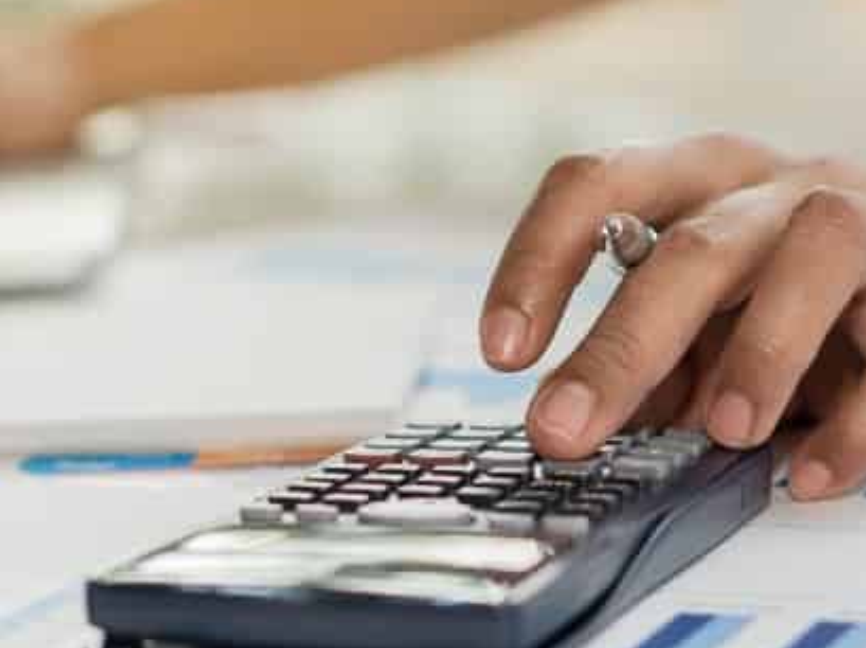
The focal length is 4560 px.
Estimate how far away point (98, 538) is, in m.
0.948
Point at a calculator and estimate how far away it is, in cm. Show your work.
Pixel: (430, 562)
Edge pixels: (94, 625), (767, 486)
Size in pixels = sqrt((767 - 94)**2 + (625 - 486)**2) = 687 px
Actual size ~ 12.8 cm
Depth = focal length * actual size / size in pixels = 4560 * 12.8 / 687 = 85.0 cm
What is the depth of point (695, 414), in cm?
95.6
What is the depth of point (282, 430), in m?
1.026
